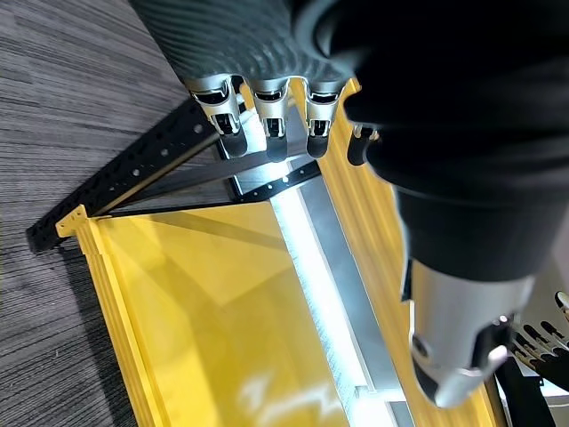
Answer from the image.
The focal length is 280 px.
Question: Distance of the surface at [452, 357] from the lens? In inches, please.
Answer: Roughly 2.9 in from the viewpoint.

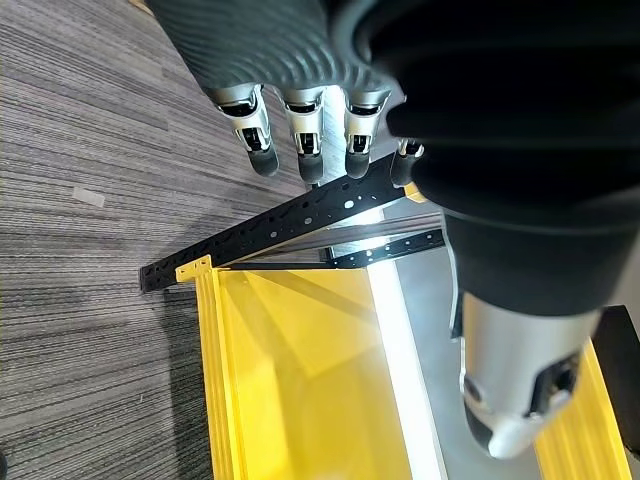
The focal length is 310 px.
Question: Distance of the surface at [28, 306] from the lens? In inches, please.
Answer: Roughly 16.4 in from the viewpoint.

